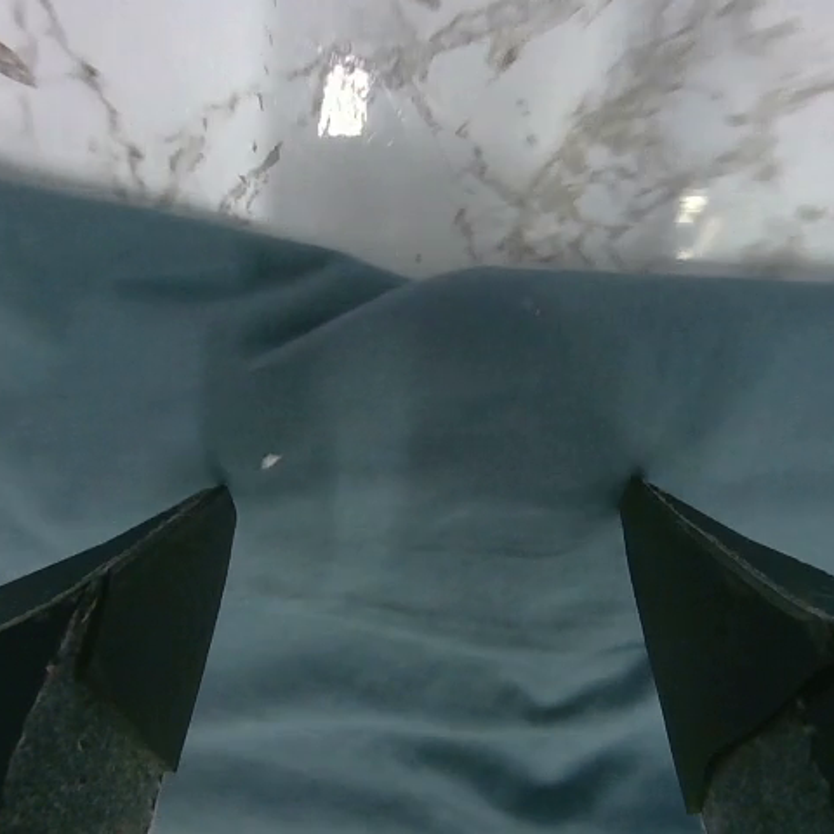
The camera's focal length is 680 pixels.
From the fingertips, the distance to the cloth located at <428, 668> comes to 2.3 inches.
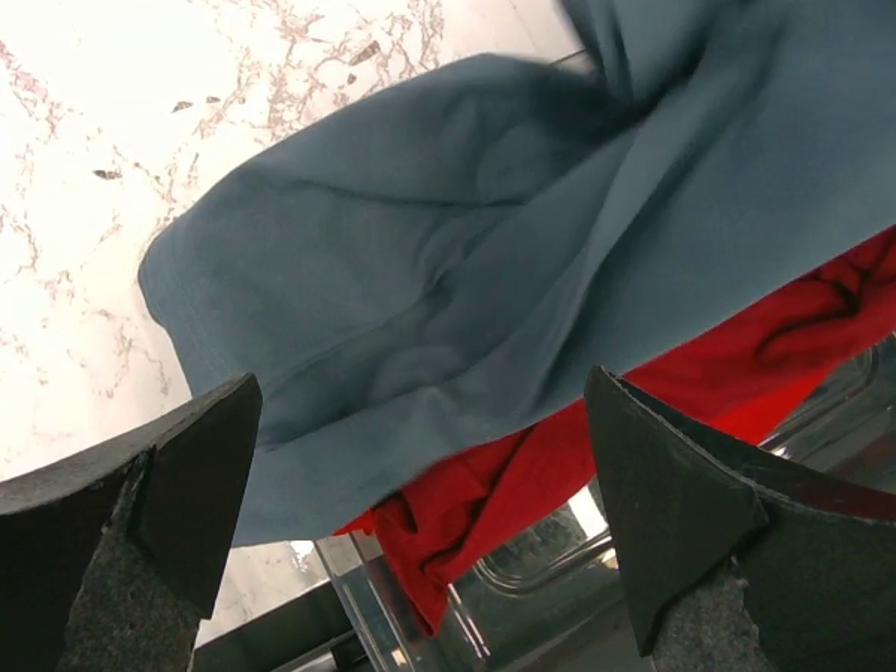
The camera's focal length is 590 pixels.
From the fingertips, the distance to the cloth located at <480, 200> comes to 6.1 inches.
